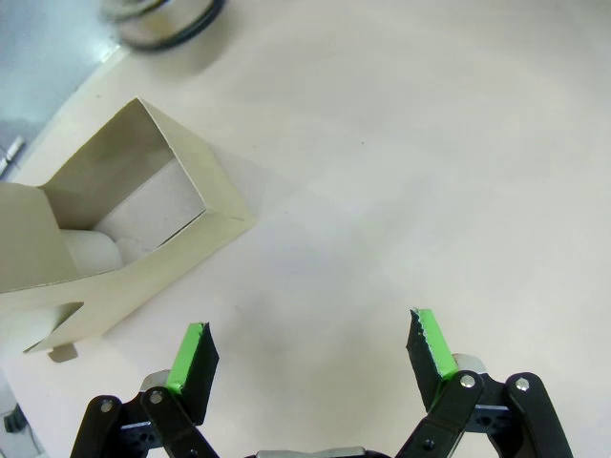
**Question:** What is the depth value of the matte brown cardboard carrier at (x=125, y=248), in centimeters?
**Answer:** roughly 26.1 cm

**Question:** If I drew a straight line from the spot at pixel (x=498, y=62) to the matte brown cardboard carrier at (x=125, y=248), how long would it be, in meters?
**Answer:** roughly 0.348 m

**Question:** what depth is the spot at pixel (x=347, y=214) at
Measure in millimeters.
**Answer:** roughly 240 mm

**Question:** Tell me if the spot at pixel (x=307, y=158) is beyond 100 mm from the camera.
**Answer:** yes

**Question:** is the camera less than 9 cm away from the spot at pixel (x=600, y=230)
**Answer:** no

